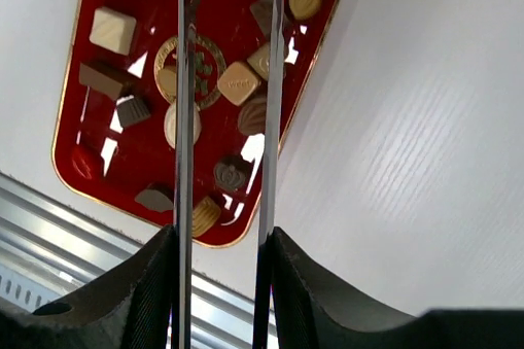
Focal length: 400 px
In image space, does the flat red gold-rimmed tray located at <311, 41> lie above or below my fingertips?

The flat red gold-rimmed tray located at <311, 41> appears above the fingertips in the camera image.

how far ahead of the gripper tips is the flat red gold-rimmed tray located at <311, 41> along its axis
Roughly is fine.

16cm or so.

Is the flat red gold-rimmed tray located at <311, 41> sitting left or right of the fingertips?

Right, judging by the image.

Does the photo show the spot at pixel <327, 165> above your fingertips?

Yes.

